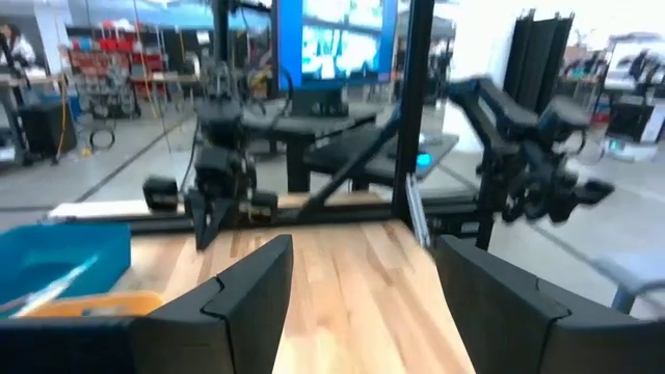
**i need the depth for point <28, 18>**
3.65 m

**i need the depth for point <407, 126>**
0.68 m

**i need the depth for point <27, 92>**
3.60 m

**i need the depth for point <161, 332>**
0.04 m

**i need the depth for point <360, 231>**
0.70 m

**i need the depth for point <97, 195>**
2.82 m

